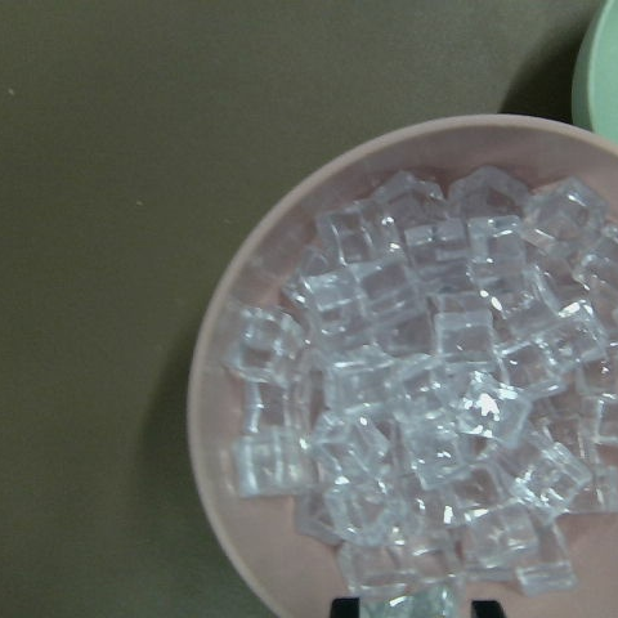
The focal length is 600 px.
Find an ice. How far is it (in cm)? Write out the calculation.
Position in the image: (273, 464)
Endpoints: (236, 468), (307, 456)
Span in pixels = √((307 - 236)² + (468 - 456)²) = 72 px
Physical span ≈ 2.7 cm
Distance from the camera = focal length × physical span / span in pixels = 600 × 2.7 / 72 = 22.5 cm
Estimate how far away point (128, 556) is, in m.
0.297
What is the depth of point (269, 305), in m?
0.231
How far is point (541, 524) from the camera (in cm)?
24.4
